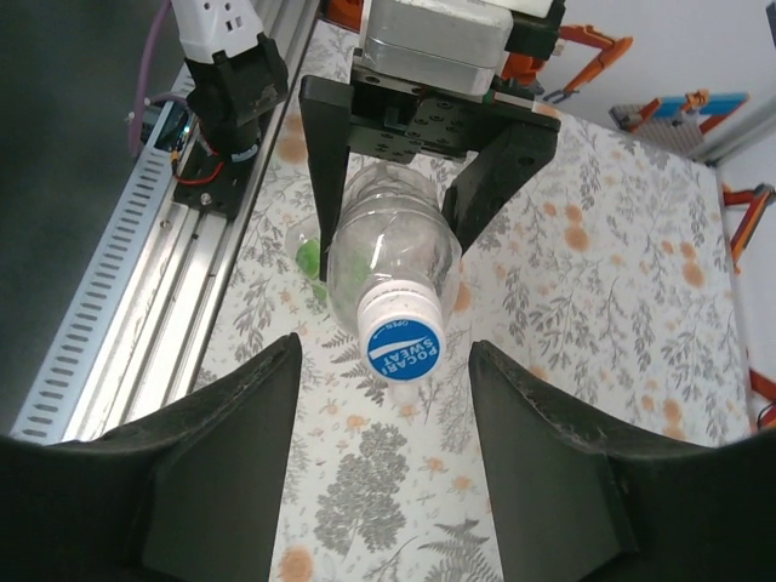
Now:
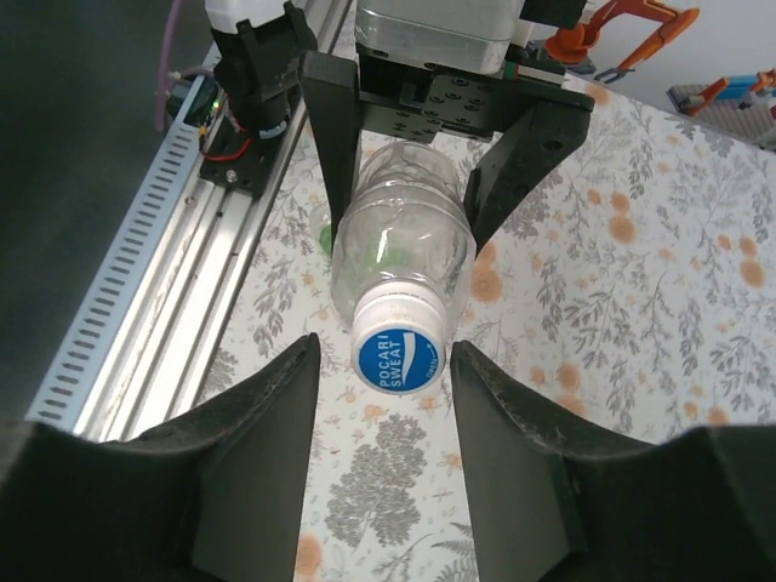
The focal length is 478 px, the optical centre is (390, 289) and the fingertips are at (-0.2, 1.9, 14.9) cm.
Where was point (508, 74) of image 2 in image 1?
[487, 99]
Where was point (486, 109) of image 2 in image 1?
[465, 130]
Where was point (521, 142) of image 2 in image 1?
[498, 159]
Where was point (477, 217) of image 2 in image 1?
[457, 228]
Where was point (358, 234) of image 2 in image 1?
[355, 241]
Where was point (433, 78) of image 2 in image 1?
[420, 101]
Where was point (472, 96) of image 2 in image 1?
[454, 118]
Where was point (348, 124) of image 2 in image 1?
[341, 142]
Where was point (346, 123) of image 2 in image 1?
[339, 141]
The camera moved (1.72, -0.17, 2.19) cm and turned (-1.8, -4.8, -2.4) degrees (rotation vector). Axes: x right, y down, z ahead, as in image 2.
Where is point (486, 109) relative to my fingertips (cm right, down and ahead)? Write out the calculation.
Match in image 1: (465, 130)
Lens distortion: small
Corrected for the turn = (465, 130) rotated by (1.8, 4.8, 2.4) degrees = (515, 114)
Disparity in x = 515 - 486 = 29 px
Pixels from centre = 515 - 390 = 125 px
Depth = (focal length × move right - pixels from centre × move ahead) / disparity = (478 × 1.72 - 125 × 2.19) / 29 = (822.16 - 273.75) / 29 = 548.41 / 29 = 18.9 cm
Right of the camera = (x - centre x) × depth / focal length = (486 - 390) × 18.9 / 478 = 3.8 cm
Down from the camera = (y - centre y) × depth / focal length = (109 - 289) × 18.9 / 478 = -7.1 cm
From the fingertips = (right, down, depth) - fingertips = (3.8, -7.1, 18.9) - (-0.2, 1.9, 14.9) = (4.0, -9.0, 4.0) cm
Is that point where the fingertips would close? no
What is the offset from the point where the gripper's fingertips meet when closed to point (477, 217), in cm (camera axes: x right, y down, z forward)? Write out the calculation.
Match in image 1: (457, 228)
Lens distortion: small
Corrected for the turn = (457, 228) rotated by (1.8, 4.8, 2.4) degrees = (502, 215)
Disparity in x = 502 - 477 = 25 px
Pixels from centre = 502 - 390 = 112 px
Depth = (focal length × move right - pixels from centre × move ahead) / disparity = (478 × 1.72 - 112 × 2.19) / 25 = (822.16 - 245.28) / 25 = 576.88 / 25 = 23.1 cm
Right of the camera = (x - centre x) × depth / focal length = (477 - 390) × 23.1 / 478 = 4.2 cm
Down from the camera = (y - centre y) × depth / focal length = (217 - 289) × 23.1 / 478 = -3.5 cm
From the fingertips = (right, down, depth) - fingertips = (4.2, -3.5, 23.1) - (-0.2, 1.9, 14.9) = (4.4, -5.4, 8.2) cm
Is that point where the fingertips would close? no
